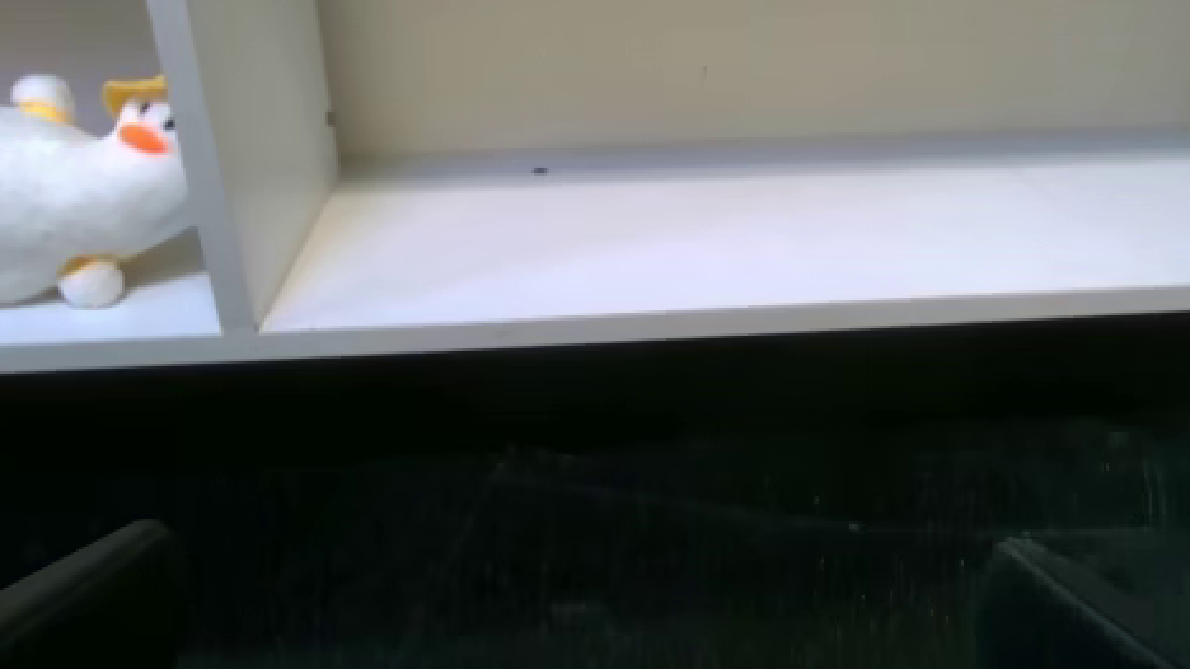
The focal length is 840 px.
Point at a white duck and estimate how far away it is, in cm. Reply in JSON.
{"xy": [26, 204], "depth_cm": 30.1}
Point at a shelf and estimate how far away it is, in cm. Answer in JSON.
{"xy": [792, 240], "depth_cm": 37.2}
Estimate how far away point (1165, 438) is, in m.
0.382
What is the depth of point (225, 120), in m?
0.284
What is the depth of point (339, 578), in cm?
32.0
